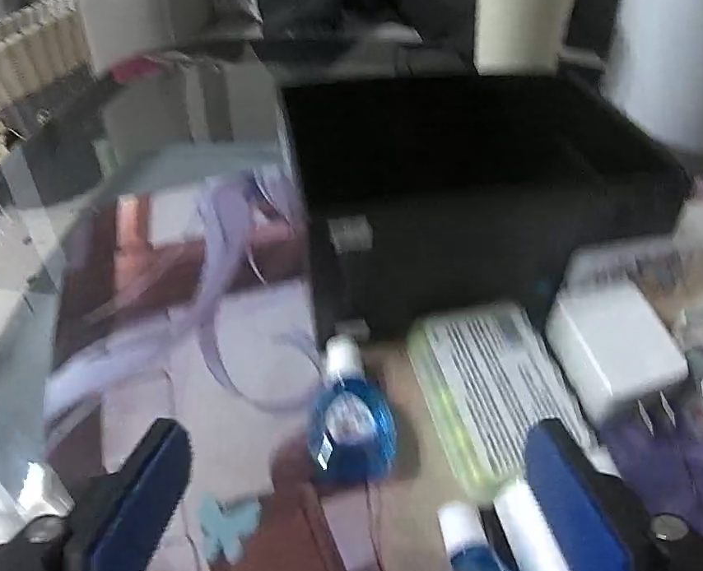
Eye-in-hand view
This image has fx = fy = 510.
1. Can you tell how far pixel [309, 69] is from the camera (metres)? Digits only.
0.464
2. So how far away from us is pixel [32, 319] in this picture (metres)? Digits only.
0.224
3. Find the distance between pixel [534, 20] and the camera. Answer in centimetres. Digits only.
33.9
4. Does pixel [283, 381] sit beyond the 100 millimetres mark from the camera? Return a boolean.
True
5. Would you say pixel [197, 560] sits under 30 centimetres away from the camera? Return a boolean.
True
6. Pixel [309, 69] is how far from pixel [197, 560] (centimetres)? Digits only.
43.9
